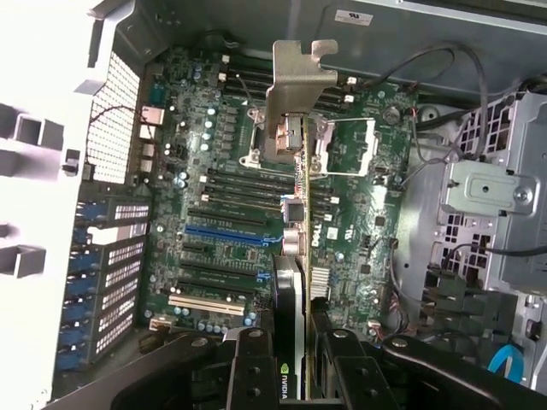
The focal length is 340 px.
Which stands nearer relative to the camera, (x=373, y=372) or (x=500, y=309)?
(x=373, y=372)

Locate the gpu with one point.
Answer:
[295, 256]

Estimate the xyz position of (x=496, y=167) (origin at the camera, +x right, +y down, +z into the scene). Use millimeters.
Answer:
(212, -39, 316)

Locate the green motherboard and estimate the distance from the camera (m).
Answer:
(214,196), 0.383 m

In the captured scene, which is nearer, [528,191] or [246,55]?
[528,191]

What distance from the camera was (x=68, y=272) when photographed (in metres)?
0.241

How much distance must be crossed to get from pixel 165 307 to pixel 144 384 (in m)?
0.327

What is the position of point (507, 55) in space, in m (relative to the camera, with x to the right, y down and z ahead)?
(0.212, -0.139, 0.300)

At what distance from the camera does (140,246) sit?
14.51 inches

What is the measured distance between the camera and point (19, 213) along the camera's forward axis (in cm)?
39.8

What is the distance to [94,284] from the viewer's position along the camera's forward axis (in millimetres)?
279

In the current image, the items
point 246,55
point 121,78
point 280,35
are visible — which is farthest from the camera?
point 246,55

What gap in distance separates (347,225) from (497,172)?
156 mm

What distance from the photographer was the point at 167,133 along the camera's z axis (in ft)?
1.254

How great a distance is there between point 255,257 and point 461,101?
1.021ft

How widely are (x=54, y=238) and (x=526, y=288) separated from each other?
39.4 centimetres

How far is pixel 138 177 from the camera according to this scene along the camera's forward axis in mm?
367

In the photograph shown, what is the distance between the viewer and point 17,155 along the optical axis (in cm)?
39.7

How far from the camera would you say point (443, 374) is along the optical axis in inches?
3.48
